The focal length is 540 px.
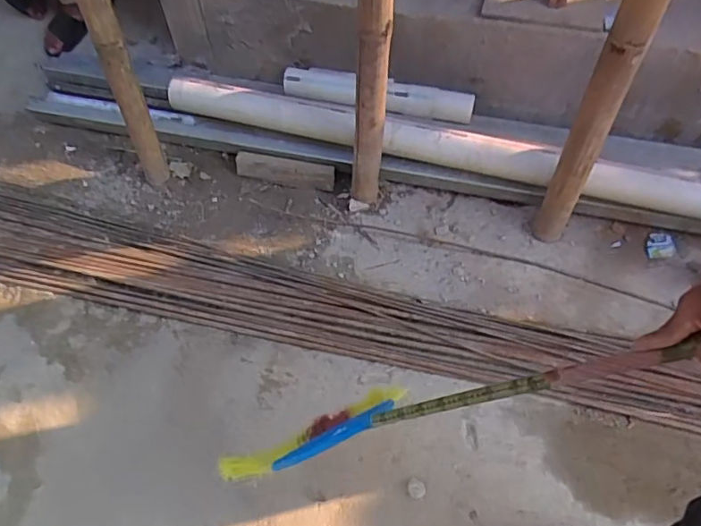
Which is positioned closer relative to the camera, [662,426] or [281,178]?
[662,426]

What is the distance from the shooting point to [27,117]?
5.694 ft

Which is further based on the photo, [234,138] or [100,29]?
[234,138]

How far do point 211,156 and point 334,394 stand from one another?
83.0 centimetres

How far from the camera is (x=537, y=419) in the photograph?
44.56 inches

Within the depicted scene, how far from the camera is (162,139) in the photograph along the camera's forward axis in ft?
5.379

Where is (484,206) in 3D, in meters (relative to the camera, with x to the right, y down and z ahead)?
(0.356, -0.150, 1.437)

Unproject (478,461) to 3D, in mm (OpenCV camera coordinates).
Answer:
(263, 406, 1095)

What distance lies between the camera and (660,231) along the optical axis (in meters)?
1.372

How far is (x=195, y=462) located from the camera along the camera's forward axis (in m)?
1.135

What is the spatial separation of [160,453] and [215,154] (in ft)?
2.820

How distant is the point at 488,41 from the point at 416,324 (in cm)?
76.4

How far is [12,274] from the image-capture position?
140.3 centimetres

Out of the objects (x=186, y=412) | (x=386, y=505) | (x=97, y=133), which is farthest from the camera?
(x=97, y=133)

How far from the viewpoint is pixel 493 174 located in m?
1.374

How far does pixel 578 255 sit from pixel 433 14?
709 millimetres

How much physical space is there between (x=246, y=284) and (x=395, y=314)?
37.1 centimetres

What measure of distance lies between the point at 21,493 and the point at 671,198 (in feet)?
5.248

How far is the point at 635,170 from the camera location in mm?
1269

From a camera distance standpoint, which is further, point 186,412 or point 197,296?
point 197,296

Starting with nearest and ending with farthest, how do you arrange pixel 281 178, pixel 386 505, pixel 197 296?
pixel 386 505
pixel 197 296
pixel 281 178

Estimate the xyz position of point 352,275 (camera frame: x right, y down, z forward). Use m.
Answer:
(0.006, 0.032, 1.364)

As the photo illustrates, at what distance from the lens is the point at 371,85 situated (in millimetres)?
1154
